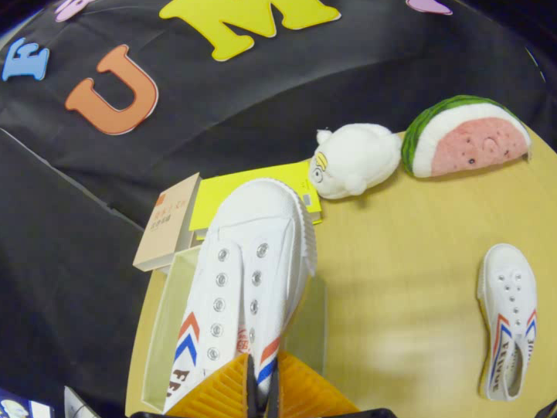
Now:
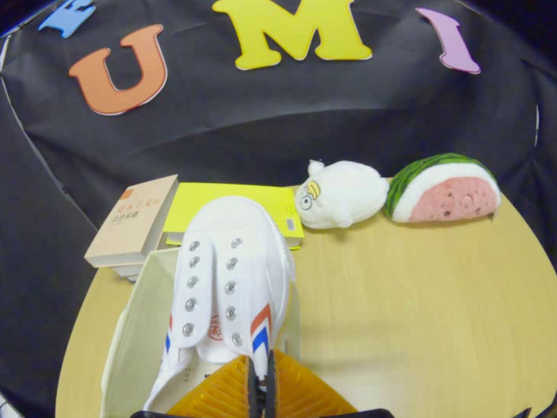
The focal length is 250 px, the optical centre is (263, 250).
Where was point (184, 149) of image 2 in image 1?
[202, 146]
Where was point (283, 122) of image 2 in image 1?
[283, 98]
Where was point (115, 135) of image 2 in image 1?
[136, 149]
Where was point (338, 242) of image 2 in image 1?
[360, 209]
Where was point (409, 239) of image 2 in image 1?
[436, 194]
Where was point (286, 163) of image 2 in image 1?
[301, 136]
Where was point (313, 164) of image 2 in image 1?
[320, 133]
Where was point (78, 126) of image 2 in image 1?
[99, 150]
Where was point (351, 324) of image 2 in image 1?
[373, 295]
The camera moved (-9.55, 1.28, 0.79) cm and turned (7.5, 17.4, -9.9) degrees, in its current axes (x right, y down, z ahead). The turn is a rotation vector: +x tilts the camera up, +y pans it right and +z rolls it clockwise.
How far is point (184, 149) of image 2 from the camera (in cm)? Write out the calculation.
Match in image 1: (202, 146)
Lens distortion: too large to triangulate
Depth by eye ≈ 61.2 cm
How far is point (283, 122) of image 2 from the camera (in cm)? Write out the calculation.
Match in image 1: (283, 98)
Lens distortion: too large to triangulate
Depth by eye ≈ 56.0 cm
